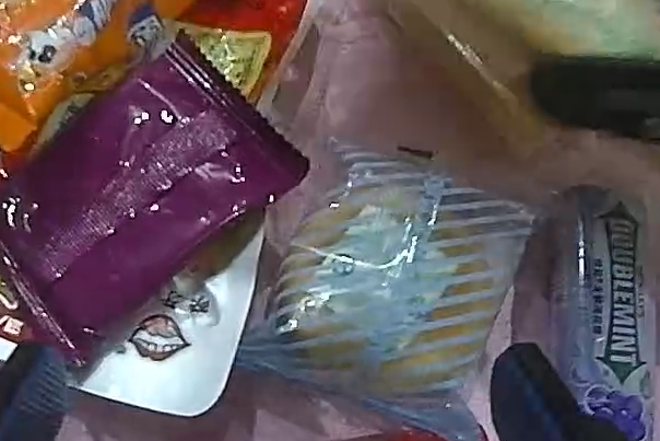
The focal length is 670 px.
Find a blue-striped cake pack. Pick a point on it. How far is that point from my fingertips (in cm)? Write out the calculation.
Where the fingertips would meet: pixel (270, 341), depth ≈ 13.1 cm
Blue-striped cake pack: pixel (384, 288), depth ≈ 15.5 cm
Forward = object depth - fingertip depth = 15.5 - 13.1 = 2.4 cm
Right of the fingertips ≈ 2.7 cm
Down from the fingertips ≈ -0.6 cm
Distance = sqrt(forward^2 + right^2 + down^2) = sqrt(2.4^2 + 2.7^2 + (-0.6)^2) = 3.7 cm
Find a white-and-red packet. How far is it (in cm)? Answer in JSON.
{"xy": [197, 358], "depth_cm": 15.1}
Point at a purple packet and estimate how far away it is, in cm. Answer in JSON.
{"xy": [144, 187], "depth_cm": 16.3}
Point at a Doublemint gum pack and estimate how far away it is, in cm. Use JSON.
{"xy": [609, 309], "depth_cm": 15.1}
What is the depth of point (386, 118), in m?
0.199
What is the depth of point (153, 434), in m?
0.156
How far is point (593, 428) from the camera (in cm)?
8.3
